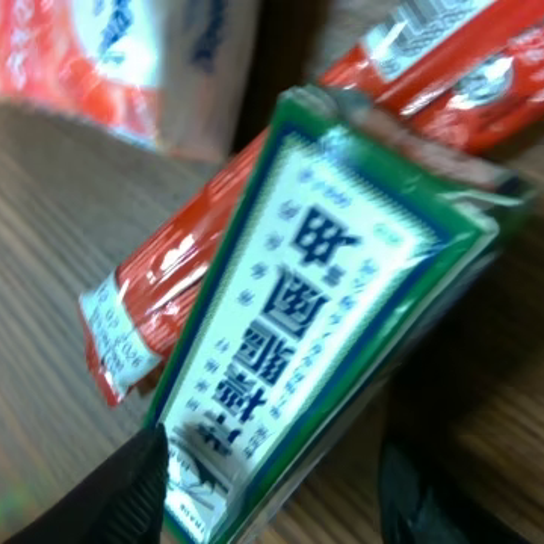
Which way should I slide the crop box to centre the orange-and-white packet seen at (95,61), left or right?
left

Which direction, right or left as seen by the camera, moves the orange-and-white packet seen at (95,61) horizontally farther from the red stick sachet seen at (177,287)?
left

